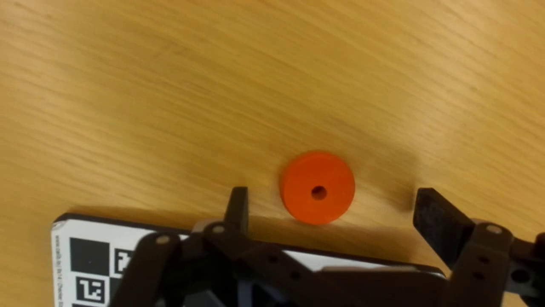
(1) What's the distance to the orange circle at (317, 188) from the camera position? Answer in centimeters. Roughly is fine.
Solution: about 15 cm
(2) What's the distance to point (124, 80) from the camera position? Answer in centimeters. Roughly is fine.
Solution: about 14 cm
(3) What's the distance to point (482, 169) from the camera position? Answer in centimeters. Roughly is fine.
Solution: about 16 cm
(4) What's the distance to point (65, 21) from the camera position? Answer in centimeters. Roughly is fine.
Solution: about 13 cm
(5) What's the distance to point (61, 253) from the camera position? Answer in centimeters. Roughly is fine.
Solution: about 15 cm
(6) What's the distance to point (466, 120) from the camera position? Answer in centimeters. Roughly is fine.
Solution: about 15 cm
